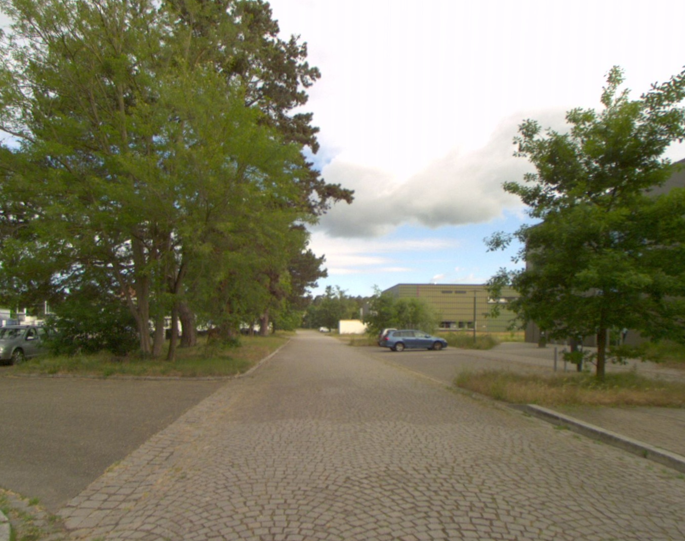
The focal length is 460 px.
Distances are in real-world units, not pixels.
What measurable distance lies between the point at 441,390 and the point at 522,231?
4658 millimetres

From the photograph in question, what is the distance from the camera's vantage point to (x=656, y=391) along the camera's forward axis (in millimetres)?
10322

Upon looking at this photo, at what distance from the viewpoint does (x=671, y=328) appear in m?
10.9

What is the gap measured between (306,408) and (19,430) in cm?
497

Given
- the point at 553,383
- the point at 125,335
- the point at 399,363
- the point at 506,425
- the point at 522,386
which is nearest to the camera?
the point at 506,425

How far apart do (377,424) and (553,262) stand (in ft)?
18.9

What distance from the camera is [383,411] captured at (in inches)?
348

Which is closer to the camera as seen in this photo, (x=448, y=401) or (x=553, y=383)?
(x=448, y=401)

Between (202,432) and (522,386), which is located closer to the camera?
(202,432)

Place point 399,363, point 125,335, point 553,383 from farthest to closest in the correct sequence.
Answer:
point 399,363
point 125,335
point 553,383

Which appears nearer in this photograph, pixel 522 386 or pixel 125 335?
pixel 522 386

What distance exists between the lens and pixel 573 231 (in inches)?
394

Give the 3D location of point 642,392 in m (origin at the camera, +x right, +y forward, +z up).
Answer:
(6.49, 10.35, -2.71)

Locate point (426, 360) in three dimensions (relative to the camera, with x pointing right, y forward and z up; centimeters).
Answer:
(419, 2368, -465)

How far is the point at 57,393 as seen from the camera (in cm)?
1015

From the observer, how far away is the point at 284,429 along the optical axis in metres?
7.08

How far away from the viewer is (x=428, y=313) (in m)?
78.8

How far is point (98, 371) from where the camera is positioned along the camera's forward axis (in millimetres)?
12944

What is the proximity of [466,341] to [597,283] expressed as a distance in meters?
26.6

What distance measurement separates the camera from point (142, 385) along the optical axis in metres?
12.2

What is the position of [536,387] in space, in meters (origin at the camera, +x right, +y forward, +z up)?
(4.37, 10.61, -2.69)

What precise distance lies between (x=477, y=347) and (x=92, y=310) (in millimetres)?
24732

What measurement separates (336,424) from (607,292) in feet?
20.3
